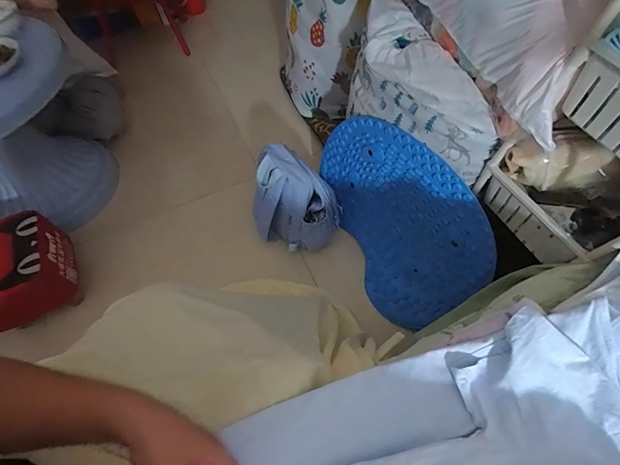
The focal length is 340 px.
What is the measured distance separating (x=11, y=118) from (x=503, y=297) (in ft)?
3.831

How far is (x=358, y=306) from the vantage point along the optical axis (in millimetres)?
1074

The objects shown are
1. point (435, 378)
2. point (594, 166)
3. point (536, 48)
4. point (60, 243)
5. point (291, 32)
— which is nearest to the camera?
point (435, 378)

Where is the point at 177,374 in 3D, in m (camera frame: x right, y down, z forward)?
(-0.188, 0.200, 0.478)

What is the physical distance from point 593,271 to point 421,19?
616mm

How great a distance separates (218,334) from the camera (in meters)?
0.537

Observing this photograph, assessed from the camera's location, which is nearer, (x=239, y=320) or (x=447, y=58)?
(x=239, y=320)

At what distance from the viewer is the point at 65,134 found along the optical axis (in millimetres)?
1362

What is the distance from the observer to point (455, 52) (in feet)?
2.207

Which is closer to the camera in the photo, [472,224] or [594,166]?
[594,166]

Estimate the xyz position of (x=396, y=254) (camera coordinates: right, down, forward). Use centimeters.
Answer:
(25.9, 6.6, 100.8)

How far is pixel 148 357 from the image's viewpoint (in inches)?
19.33

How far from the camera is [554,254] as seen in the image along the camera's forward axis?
2.213 ft

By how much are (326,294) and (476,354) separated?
0.624 m

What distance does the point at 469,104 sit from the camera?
653 millimetres

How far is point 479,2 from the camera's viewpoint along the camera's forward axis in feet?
1.971

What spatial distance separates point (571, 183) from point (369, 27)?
56.9 centimetres

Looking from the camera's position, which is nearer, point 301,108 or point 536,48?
point 536,48

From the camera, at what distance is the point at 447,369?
0.466 metres

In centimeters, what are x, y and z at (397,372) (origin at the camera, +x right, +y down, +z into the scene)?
(12.0, 19.3, 46.4)

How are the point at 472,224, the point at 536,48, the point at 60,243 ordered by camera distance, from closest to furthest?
1. the point at 536,48
2. the point at 472,224
3. the point at 60,243

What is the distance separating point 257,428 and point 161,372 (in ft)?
0.548

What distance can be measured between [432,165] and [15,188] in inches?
51.61
